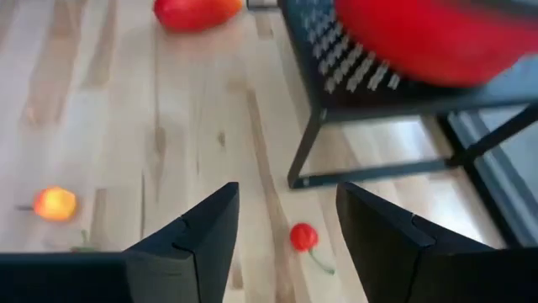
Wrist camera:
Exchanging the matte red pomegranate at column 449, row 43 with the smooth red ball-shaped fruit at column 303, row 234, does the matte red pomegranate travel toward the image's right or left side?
left
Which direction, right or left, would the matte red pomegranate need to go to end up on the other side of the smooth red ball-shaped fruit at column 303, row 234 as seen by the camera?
left
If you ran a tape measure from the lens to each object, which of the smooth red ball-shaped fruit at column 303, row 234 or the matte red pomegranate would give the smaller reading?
the matte red pomegranate
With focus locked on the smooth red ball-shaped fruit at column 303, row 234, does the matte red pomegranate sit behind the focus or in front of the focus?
in front of the focus
